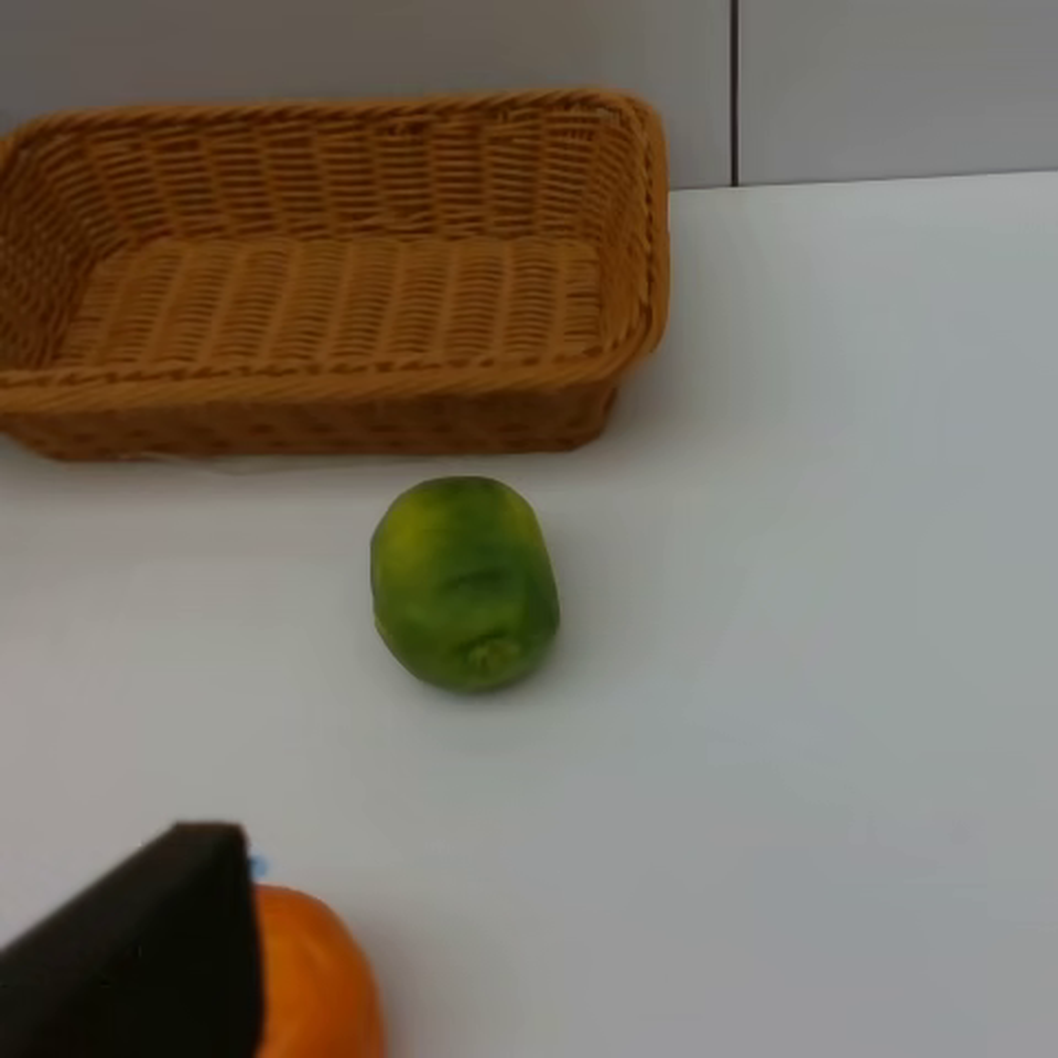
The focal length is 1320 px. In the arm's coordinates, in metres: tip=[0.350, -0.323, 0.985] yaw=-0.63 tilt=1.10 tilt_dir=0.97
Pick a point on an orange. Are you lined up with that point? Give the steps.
Orange: at (311, 979)
Where the gripper would land if lowered straight down: below the picture
Offset right in the picture ≈ -0.114 m
Offset up in the picture ≈ 0.083 m
Picture right, in the arm's axes = (cos(yaw), sin(yaw)) = (cos(-0.63), sin(-0.63)) = (0.808, -0.589)
Picture up, in the arm's axes = (-sin(yaw), cos(yaw)) = (0.589, 0.808)
Move = offset right × picture right + offset up × picture up = -0.114 × (0.808, -0.589) + 0.083 × (0.589, 0.808) = (-0.043, 0.134) m
New position = tip + move = (0.350, -0.323) + (-0.043, 0.134) = (0.307, -0.189) m
Distance to move = √((-0.043)² + 0.134²) = 0.141 m
Lined up (within 0.02 m)? 0.141 ≥ 0.02, so no
